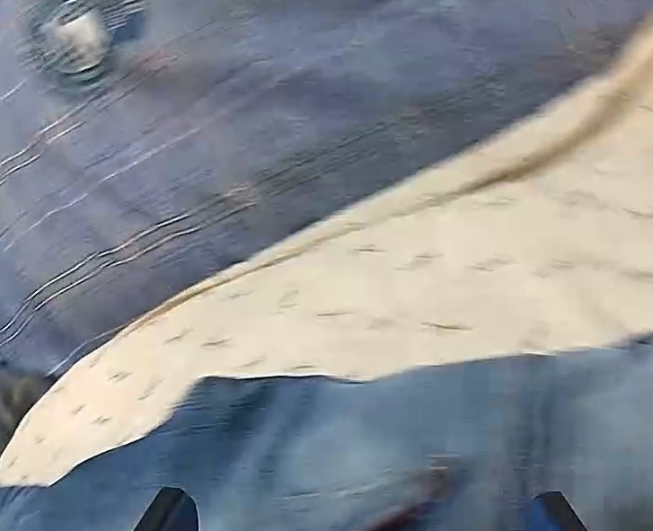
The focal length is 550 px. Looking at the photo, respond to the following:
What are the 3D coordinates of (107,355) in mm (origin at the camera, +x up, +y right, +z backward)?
(-91, -237, -558)

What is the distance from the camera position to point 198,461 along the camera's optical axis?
278mm

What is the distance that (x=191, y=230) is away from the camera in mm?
550

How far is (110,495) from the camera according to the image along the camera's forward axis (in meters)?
0.282

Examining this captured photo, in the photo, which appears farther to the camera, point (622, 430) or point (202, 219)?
point (202, 219)

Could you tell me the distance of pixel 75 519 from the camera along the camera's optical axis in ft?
0.881

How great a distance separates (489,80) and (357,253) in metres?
0.179

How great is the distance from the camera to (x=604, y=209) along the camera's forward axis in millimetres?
313

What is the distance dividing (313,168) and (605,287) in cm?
28.9

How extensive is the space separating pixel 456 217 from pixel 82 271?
0.440m

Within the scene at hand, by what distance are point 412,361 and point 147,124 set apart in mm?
366

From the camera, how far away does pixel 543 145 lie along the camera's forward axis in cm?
38.3

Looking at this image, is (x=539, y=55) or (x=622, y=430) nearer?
(x=622, y=430)

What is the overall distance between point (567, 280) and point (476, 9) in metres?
0.239

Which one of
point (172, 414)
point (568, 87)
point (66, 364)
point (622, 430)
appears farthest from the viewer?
point (66, 364)

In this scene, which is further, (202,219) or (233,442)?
(202,219)

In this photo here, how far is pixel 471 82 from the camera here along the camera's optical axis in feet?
1.388

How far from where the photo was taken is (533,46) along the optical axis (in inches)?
15.49

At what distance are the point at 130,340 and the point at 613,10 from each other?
1.771 ft

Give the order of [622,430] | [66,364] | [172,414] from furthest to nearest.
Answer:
[66,364], [172,414], [622,430]

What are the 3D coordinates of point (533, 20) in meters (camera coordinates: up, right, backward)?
(0.199, 0.158, -0.385)

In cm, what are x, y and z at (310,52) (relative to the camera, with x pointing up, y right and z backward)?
(18.6, -1.5, -45.6)

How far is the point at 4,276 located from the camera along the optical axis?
65.0cm
